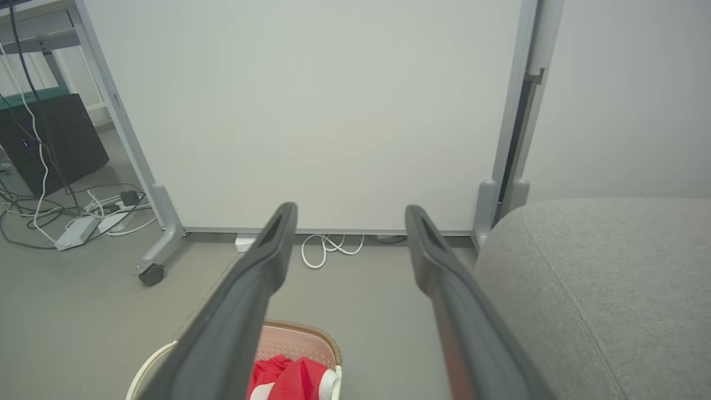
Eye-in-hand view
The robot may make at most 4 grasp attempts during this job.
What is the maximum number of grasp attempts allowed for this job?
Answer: At most 4 grasp attempts are allowed.
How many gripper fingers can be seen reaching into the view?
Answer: There are two gripper fingers.
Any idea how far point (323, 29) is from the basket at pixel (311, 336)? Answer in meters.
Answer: 0.605
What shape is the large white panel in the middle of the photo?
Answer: Flat and rectangular
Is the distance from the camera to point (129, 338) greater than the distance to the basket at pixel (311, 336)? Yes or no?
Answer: Yes
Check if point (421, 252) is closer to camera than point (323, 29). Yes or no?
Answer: Yes
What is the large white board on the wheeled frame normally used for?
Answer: Writing and drawing on
